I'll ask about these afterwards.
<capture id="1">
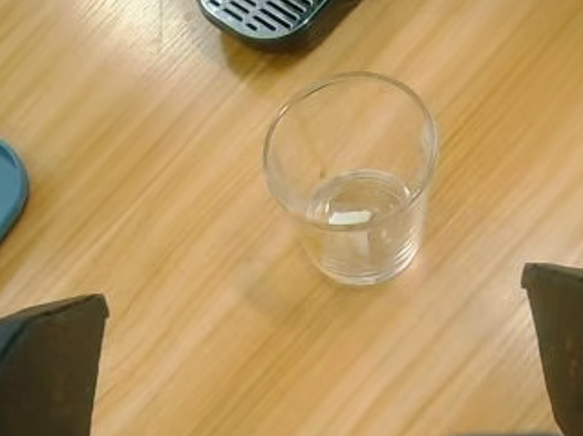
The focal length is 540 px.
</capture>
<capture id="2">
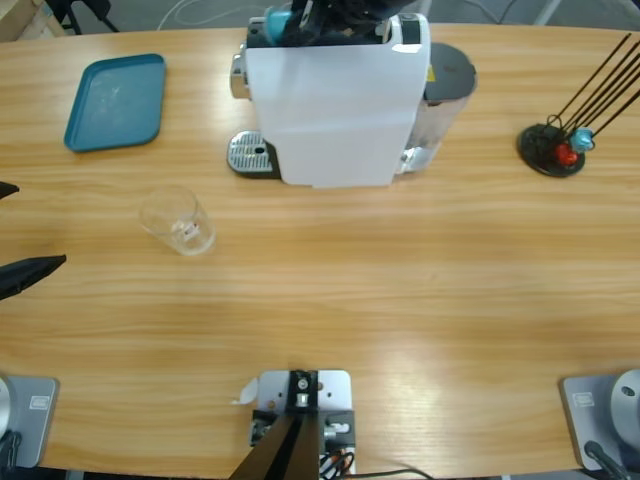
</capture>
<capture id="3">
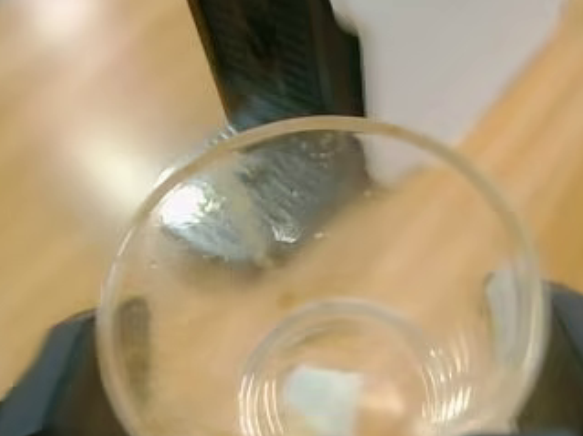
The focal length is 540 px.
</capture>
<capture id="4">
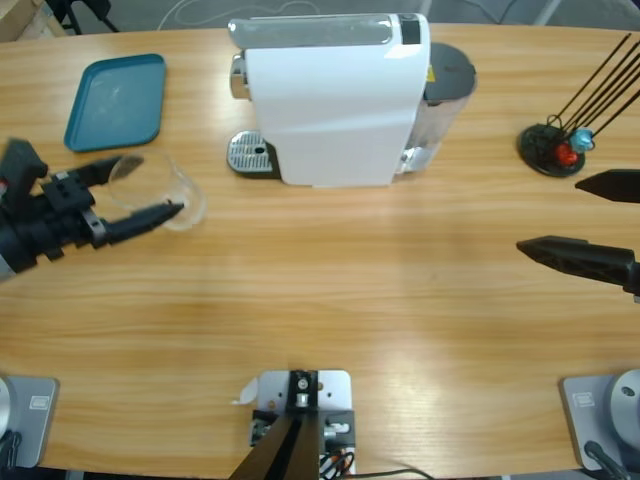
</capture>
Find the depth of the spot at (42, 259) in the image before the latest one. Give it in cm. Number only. 31.5
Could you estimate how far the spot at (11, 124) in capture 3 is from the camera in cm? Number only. 40.3
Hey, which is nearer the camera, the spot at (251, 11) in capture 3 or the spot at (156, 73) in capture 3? spot at (251, 11) in capture 3
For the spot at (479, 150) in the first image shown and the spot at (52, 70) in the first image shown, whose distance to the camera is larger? spot at (52, 70) in the first image shown
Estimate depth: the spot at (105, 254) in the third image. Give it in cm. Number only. 31.1
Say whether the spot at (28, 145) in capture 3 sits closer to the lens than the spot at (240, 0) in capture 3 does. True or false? false
